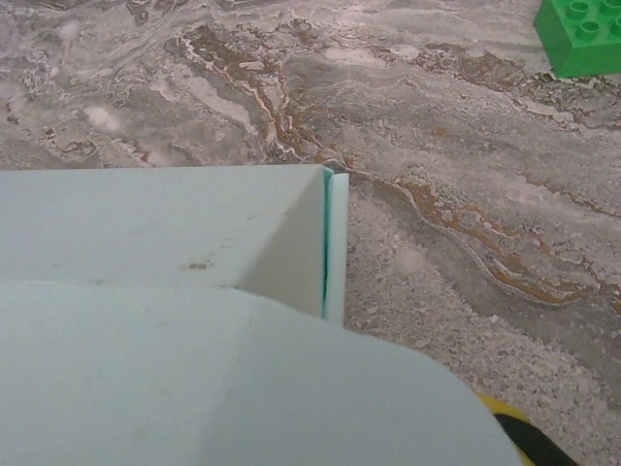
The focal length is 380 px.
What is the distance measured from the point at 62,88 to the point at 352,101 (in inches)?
7.65

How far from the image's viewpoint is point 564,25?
19.1 cm

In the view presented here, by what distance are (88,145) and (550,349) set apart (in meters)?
0.253

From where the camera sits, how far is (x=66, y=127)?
0.759 feet

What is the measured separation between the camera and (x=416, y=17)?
23.8 cm

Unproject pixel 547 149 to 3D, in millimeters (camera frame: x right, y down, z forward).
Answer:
(113, -41, 180)

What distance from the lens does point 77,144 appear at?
0.223 m

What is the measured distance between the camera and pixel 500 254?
0.521 ft

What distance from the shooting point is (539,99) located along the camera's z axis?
195mm

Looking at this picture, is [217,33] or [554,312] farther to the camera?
[217,33]

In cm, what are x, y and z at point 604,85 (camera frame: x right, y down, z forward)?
(15.1, -7.6, 19.4)

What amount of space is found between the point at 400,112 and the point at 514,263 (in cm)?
9.8

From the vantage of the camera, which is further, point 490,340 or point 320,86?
point 320,86

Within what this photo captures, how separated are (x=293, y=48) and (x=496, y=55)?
120 millimetres

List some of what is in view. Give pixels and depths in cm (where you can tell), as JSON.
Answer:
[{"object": "green brick", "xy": [582, 33], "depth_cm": 18.3}, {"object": "paper box", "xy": [147, 223]}]

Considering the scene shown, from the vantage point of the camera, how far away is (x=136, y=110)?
9.07 inches

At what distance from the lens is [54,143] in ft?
0.741

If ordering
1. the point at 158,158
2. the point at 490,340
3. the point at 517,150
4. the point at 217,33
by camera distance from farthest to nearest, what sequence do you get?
the point at 217,33
the point at 158,158
the point at 517,150
the point at 490,340
